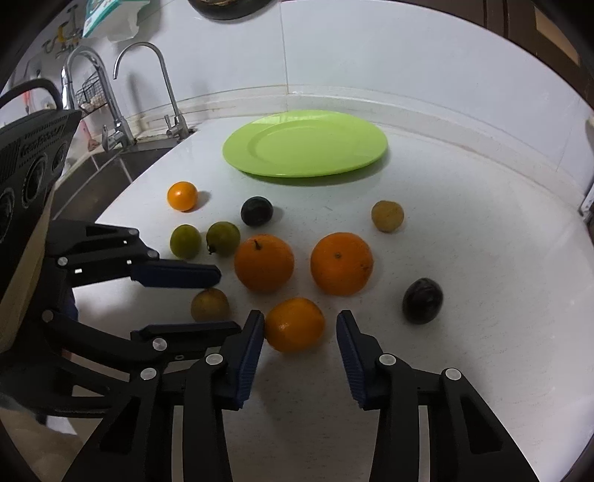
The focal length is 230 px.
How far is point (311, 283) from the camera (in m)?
0.162
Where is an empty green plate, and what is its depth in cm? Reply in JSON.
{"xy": [304, 148], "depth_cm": 27.8}
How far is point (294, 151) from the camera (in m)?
0.275
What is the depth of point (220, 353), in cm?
8.2
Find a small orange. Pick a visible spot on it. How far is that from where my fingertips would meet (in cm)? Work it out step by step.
Where the fingertips would meet: pixel (301, 317), depth ~ 12.9 cm
Small orange: pixel (294, 324), depth ~ 11.5 cm
Ahead = object depth - fingertip depth = 11.5 - 12.9 = -1.4 cm
Right of the fingertips ~ -0.4 cm
Down from the fingertips ~ 0.0 cm
Total distance = sqrt(ahead**2 + right**2 + down**2) = sqrt((-1.4)**2 + (-0.4)**2 + 0.0**2) = 1.5 cm
